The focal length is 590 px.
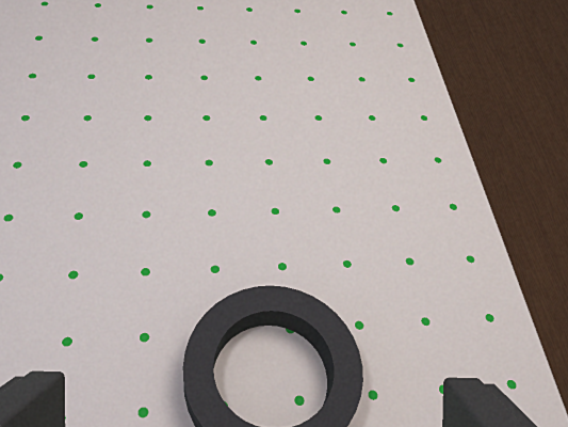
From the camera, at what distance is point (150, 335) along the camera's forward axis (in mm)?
398

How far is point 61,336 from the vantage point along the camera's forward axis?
0.39 meters

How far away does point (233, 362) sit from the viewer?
1.296 feet

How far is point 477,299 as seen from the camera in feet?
1.46

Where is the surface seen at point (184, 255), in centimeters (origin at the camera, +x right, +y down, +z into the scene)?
(-7.3, 3.1, 43.6)

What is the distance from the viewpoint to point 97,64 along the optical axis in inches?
21.06

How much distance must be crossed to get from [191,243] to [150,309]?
0.06 metres

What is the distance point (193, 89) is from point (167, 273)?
188mm

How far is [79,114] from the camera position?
499 millimetres

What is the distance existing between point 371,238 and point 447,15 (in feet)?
6.34

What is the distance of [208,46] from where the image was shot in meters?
0.57

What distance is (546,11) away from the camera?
2.26 meters

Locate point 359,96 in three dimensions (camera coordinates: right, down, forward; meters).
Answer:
(0.070, -0.108, 0.553)

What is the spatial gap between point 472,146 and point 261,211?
58.45 inches

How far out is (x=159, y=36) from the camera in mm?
566

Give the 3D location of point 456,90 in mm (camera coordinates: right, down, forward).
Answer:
(564, -402, 1949)
